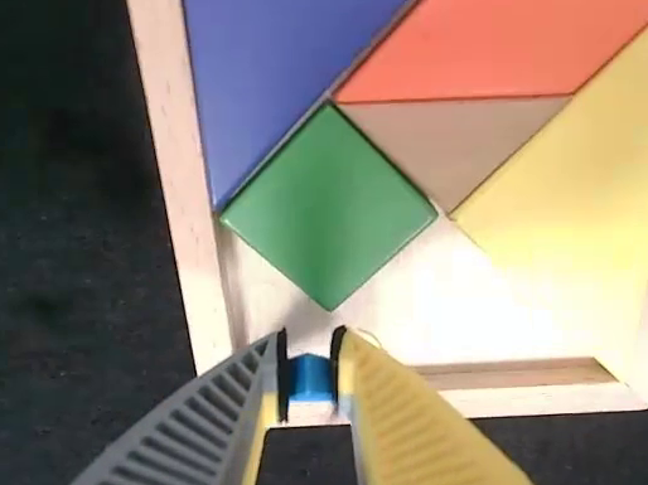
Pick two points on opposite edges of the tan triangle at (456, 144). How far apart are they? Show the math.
True size ≈ 2.3 cm
Edges: (455, 99), (459, 203)
Size in the image = √((459 - 455)² + (203 - 99)²) = 104 px
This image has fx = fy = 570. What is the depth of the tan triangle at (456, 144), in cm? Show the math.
Depth = focal length · true size / size in the image = 570 · 2.3 / 104 = 12.6 cm
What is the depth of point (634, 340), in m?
0.149
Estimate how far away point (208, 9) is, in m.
0.113
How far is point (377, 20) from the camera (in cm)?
11.5
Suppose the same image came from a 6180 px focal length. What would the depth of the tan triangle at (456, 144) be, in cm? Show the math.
Depth = focal length · true size / size in the image = 6180 · 2.3 / 104 = 136.7 cm
